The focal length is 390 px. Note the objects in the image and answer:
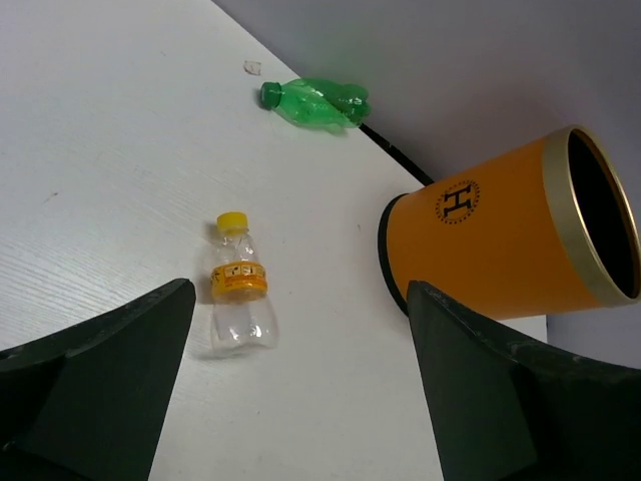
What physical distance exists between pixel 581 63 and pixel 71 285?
636 mm

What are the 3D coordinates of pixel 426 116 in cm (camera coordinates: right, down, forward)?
(18.1, -20.4, 62.6)

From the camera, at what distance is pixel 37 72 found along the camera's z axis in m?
0.363

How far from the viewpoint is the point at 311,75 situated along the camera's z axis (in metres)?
0.596

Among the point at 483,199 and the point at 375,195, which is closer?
the point at 483,199

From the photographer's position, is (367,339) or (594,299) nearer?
(594,299)

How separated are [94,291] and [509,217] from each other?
437 millimetres

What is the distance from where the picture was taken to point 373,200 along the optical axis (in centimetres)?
61.6

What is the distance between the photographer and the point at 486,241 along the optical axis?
1.536 ft

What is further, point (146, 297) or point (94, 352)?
point (146, 297)

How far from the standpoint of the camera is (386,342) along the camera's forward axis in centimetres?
55.3

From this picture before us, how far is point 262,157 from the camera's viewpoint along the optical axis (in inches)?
19.78

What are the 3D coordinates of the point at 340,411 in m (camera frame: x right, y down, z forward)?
(0.033, 0.202, 0.475)

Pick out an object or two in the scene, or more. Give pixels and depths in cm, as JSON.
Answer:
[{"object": "green bottle", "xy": [318, 103], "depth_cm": 55.0}, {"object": "orange-capped bottle", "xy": [238, 291], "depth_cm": 37.9}]

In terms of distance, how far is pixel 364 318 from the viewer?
0.539 m

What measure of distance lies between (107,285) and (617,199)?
0.642m

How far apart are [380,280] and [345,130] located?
0.240 meters

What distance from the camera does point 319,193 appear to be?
1.799 ft
